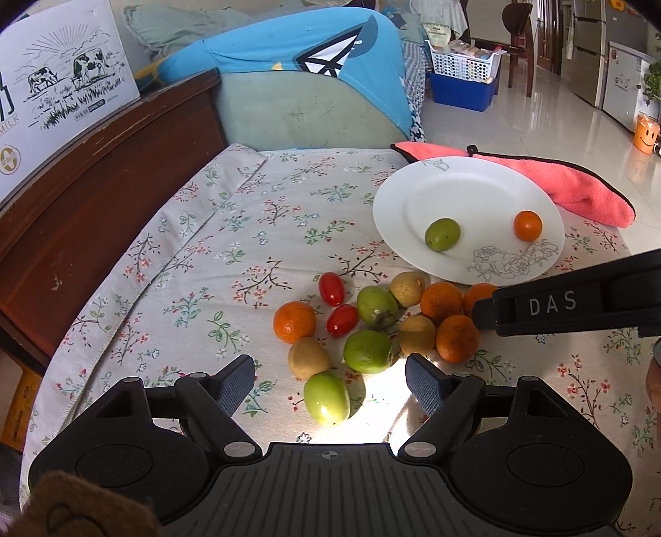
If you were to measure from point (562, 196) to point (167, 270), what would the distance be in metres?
0.482

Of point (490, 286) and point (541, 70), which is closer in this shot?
point (490, 286)

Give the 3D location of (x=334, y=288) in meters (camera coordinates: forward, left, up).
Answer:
(0.240, -0.003, -0.002)

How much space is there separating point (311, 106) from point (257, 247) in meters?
0.267

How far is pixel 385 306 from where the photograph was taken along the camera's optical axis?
21.5 centimetres

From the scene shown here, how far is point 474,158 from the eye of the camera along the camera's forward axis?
33.3cm

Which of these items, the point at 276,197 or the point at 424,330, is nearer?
the point at 424,330

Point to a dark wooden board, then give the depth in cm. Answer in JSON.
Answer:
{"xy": [103, 174], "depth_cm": 25.5}

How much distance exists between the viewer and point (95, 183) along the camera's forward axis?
247mm

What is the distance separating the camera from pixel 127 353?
247 mm

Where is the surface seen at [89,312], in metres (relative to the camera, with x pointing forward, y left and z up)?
(0.240, 0.243, -0.027)

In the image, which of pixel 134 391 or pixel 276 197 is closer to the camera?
pixel 134 391

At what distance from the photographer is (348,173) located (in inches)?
15.95

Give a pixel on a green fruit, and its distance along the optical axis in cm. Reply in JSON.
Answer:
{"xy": [326, 399], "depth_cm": 17.3}

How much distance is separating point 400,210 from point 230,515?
30.2 cm

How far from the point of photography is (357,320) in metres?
0.227

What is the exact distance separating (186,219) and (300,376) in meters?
0.267

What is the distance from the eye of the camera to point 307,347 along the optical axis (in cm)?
20.0

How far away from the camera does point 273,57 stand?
1.192 feet
